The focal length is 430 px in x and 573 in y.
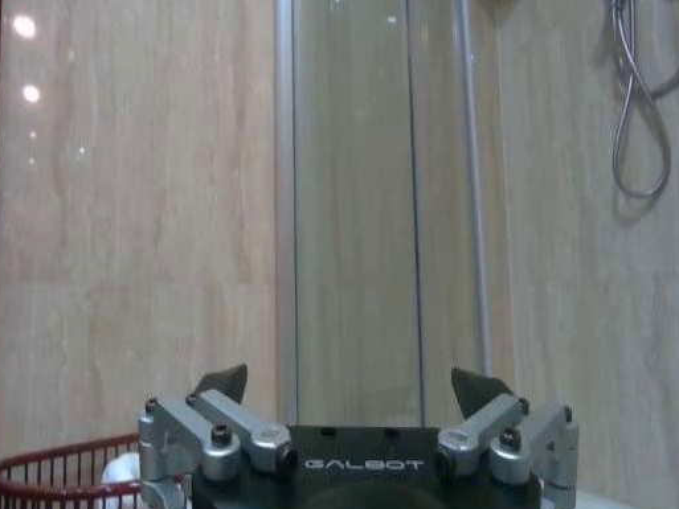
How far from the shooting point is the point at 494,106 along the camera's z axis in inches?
56.30

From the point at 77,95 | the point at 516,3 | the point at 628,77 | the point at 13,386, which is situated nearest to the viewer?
the point at 13,386

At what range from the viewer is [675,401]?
3.455 feet

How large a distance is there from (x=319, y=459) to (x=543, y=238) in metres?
1.340

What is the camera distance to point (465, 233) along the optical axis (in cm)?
60.4

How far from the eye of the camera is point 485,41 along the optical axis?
1438 mm

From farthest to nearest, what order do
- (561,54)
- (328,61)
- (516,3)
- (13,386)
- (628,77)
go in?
(516,3), (561,54), (628,77), (328,61), (13,386)

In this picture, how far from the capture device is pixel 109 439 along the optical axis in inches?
27.69

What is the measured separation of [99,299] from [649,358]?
125.2cm

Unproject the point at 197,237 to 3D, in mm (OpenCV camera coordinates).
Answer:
(-280, -26, 846)

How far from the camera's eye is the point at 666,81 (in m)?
1.102

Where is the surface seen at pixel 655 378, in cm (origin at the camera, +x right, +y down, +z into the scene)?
(77.9, 23.0, 108.3)

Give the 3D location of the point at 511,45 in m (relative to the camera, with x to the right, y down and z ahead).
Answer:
(0.575, -0.525, 1.435)

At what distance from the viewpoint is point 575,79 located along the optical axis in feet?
4.171

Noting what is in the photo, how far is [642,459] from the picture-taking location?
3.593 ft

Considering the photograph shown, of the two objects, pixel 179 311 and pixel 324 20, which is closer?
pixel 179 311

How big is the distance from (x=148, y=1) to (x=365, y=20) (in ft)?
1.414

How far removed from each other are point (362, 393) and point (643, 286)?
83.7 centimetres

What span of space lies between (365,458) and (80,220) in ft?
2.500

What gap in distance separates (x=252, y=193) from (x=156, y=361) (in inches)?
12.40

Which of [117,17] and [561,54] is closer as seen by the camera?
[117,17]

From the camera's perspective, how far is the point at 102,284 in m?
0.746

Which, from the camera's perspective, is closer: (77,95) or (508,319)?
(77,95)
